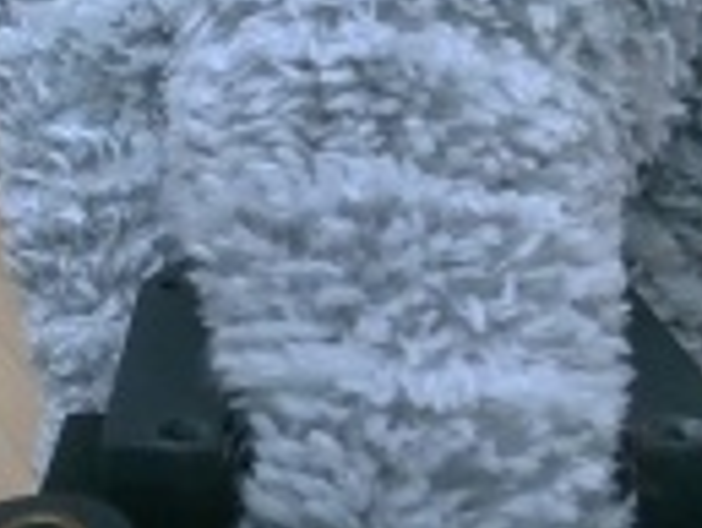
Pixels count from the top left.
Distance from the spot at column 639, row 24 to the spot at column 394, row 242? [centimeters] Roughly 2.5 cm in a straight line.
How far away does the spot at column 394, row 242 sit from the point where this was shot? [centimeters] I'd estimate 7.9 cm.
What's the range from the camera to the spot at column 639, row 24? [centimeters] It's about 8.7 cm away.
The spot at column 204, row 432 — depth? [centimeters] Depth: 7.7 cm.
